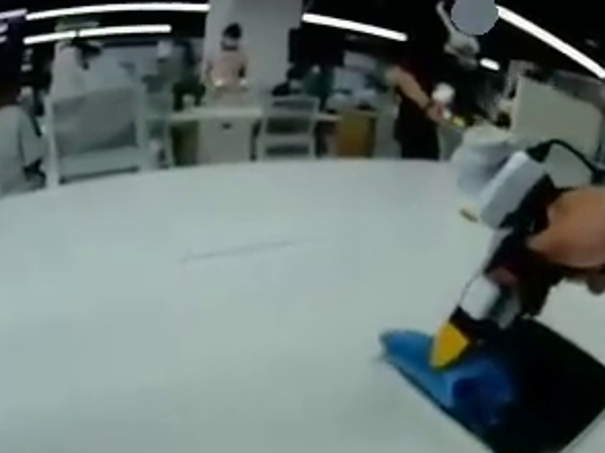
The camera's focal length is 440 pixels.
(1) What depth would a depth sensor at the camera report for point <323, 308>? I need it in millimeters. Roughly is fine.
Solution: 484 millimeters
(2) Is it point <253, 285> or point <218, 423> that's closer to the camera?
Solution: Point <218, 423>
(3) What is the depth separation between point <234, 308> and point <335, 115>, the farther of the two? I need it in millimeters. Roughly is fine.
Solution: 3531 millimeters
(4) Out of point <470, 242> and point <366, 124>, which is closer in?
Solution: Point <470, 242>
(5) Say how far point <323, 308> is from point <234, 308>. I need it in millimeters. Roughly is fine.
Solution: 99 millimeters
